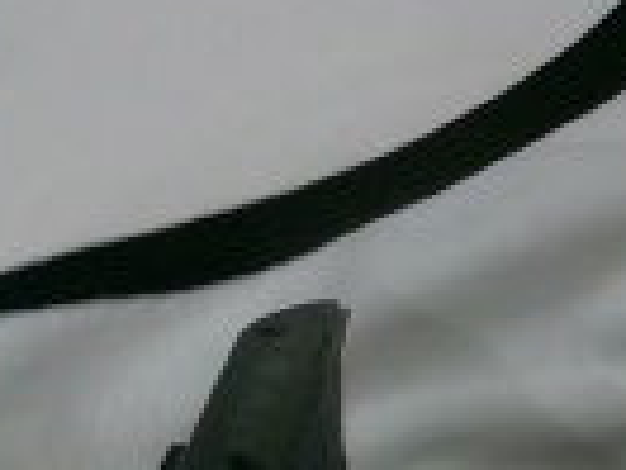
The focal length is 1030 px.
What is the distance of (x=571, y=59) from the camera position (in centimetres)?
14.8

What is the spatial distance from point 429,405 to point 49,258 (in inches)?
2.44

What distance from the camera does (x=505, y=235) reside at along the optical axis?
11.5 cm

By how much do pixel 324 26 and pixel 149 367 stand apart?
67 millimetres

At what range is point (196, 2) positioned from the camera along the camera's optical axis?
16.4 centimetres

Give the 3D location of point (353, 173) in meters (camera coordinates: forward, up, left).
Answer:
(0.143, 0.008, -0.006)

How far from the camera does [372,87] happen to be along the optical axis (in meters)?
0.151

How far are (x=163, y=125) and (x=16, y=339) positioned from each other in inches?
1.82

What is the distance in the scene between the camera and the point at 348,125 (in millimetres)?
148

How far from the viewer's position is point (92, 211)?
14.8 cm

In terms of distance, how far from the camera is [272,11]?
0.527ft

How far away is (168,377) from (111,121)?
0.055 m

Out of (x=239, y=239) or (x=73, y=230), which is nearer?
(x=239, y=239)

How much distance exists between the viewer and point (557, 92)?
0.145 meters

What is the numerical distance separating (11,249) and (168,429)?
0.167ft

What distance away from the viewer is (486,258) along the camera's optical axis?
11.3 centimetres

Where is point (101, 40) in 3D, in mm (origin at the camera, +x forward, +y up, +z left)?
(163, 29, 31)

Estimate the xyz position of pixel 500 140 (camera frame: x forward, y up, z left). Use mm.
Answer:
(142, 13, -26)

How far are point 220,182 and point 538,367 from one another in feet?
0.198
